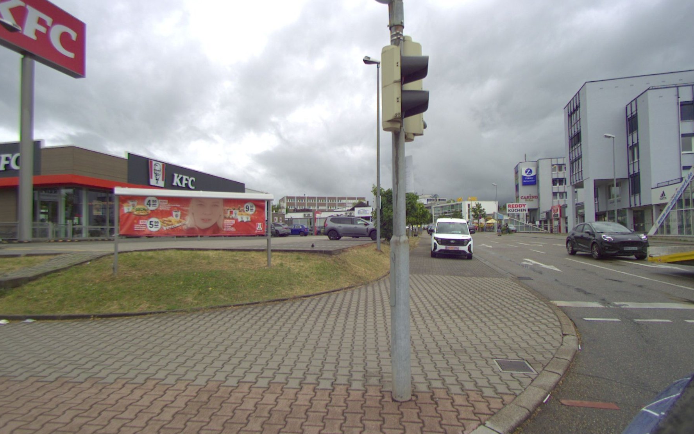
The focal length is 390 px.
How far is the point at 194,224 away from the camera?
834 centimetres

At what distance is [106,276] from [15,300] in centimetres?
135

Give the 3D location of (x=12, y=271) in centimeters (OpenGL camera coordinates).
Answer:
(-648, -102, -745)

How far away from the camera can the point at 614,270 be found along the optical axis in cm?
1166

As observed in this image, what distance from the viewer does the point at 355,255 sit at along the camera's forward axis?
11.4m

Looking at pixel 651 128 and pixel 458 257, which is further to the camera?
pixel 651 128

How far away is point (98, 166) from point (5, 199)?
17.9 feet

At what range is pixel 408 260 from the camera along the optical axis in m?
14.8

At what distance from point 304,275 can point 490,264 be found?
314 inches

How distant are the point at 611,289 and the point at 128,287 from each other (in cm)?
980

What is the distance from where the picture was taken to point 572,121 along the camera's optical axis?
5082 centimetres

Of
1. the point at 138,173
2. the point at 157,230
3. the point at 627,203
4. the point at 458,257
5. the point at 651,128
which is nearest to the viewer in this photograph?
the point at 157,230

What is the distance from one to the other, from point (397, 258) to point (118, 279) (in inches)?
388

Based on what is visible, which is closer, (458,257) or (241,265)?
(241,265)

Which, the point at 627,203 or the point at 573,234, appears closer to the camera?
the point at 573,234

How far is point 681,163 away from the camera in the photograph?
3698 cm

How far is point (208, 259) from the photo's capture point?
9315mm

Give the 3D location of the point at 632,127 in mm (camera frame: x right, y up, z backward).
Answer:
(31008, 9368, -42417)

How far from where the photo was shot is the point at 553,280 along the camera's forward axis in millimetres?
9957

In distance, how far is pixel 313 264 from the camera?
963 cm

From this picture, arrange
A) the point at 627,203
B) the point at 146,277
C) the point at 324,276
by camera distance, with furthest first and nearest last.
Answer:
the point at 627,203
the point at 324,276
the point at 146,277

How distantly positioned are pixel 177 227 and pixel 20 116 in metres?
16.8

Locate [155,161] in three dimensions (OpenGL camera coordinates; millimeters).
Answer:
(-14173, 3947, -28620)
